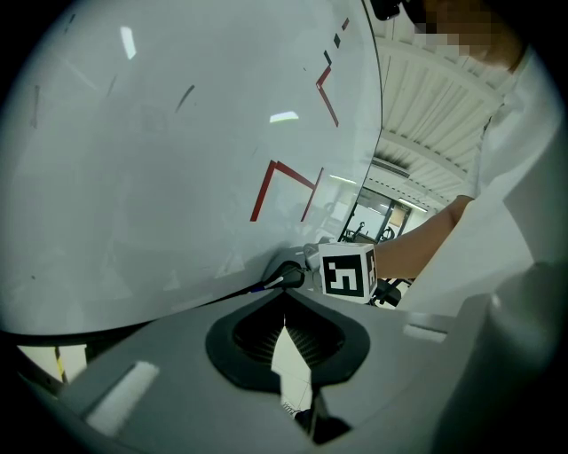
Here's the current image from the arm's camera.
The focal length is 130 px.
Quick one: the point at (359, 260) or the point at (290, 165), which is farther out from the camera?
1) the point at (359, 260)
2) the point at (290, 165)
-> 2) the point at (290, 165)
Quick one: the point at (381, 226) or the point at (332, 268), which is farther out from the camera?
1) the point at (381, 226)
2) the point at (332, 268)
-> 1) the point at (381, 226)
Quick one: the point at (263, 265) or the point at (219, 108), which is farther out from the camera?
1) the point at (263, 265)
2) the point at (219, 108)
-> 1) the point at (263, 265)
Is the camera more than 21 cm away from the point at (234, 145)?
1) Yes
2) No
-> 2) No
